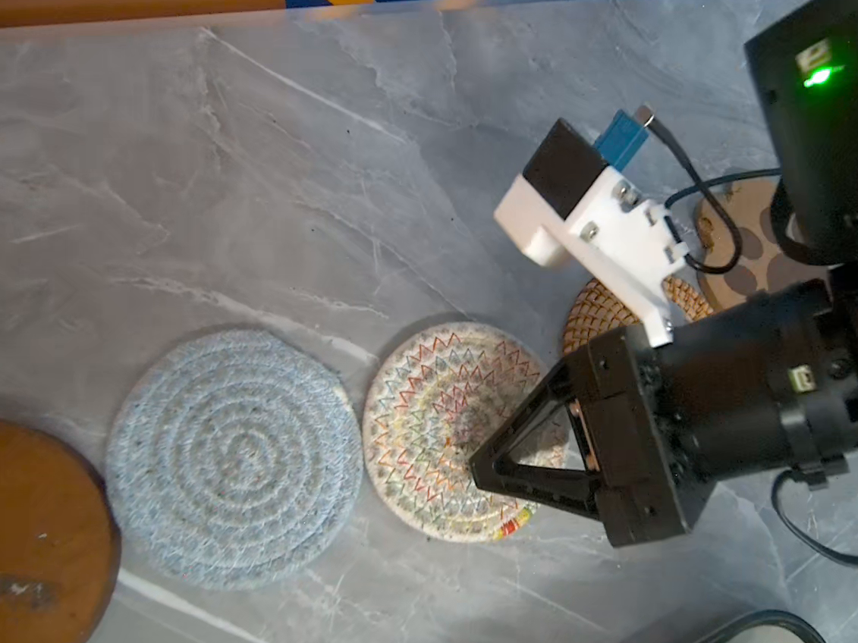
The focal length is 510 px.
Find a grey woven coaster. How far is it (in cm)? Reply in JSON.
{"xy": [235, 464], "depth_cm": 22.5}
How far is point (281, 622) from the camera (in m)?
0.23
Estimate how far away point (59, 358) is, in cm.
22.3
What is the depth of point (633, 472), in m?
0.16
